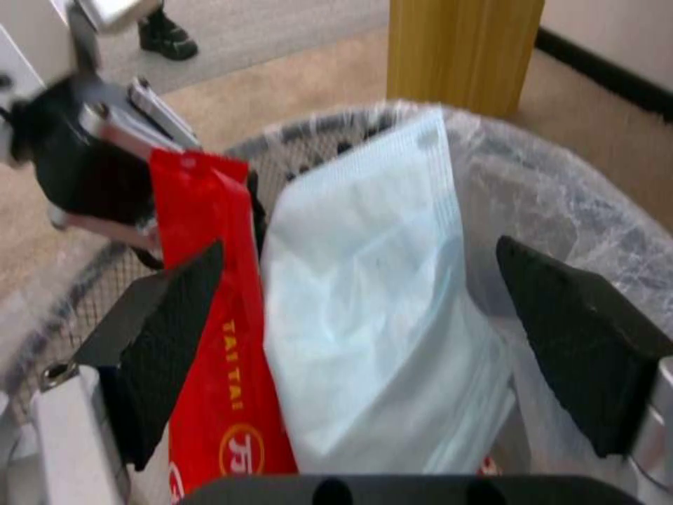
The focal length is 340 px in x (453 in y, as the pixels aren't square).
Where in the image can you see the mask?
[379,309]

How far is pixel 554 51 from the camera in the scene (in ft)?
3.356

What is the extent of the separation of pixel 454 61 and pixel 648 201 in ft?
1.454

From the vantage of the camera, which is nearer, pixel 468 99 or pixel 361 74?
pixel 468 99

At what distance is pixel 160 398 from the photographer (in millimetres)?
85

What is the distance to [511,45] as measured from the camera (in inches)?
30.43

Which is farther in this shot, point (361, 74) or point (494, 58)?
point (361, 74)

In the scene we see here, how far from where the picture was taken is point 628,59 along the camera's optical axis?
852 mm

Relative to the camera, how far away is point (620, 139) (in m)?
0.792

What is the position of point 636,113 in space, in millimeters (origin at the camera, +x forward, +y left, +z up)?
(840, -748, 256)

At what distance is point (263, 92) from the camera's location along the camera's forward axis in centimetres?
106.9

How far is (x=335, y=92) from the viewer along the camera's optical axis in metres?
1.035

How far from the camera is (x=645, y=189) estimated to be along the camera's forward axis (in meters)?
0.696

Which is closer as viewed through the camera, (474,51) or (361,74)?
(474,51)

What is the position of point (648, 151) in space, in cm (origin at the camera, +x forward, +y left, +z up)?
(75.9, -70.3, 16.6)

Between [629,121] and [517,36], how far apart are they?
0.338 m

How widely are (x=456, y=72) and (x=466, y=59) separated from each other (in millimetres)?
27

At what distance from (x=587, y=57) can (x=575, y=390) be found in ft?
3.760
